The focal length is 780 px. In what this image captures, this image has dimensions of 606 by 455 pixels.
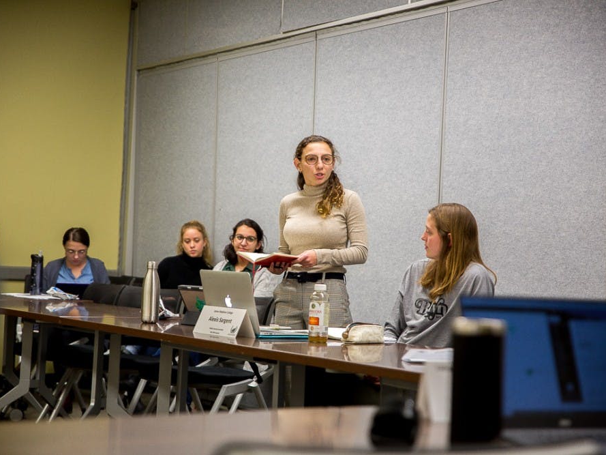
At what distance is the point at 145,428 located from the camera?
4.02 ft

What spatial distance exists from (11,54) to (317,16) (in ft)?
10.1

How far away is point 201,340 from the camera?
2834mm

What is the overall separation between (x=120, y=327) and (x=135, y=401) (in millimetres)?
1684

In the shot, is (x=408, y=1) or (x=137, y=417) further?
(x=408, y=1)

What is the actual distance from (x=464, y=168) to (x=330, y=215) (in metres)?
1.68

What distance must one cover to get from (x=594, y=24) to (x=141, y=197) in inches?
192

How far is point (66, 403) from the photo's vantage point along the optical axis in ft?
18.3

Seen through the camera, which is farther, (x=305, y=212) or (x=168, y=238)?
(x=168, y=238)

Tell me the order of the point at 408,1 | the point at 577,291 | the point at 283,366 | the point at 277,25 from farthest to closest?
the point at 277,25, the point at 408,1, the point at 577,291, the point at 283,366

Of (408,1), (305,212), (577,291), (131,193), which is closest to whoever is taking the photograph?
(305,212)

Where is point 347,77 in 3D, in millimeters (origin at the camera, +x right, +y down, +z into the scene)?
(340, -1135, 5911)

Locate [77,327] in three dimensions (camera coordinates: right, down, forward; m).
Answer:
(-1.14, 0.51, 3.95)

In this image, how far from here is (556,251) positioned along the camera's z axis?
15.1ft

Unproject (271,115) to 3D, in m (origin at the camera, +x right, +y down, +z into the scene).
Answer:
(-0.26, -0.94, 6.56)

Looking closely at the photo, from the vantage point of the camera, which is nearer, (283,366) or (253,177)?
(283,366)

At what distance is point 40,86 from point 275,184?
107 inches

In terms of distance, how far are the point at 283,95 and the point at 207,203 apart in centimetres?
132

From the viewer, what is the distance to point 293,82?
637 centimetres

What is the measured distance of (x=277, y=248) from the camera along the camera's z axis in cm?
643

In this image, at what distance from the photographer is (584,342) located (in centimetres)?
134

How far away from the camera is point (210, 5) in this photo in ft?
23.7

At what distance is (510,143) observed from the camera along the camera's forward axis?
191 inches
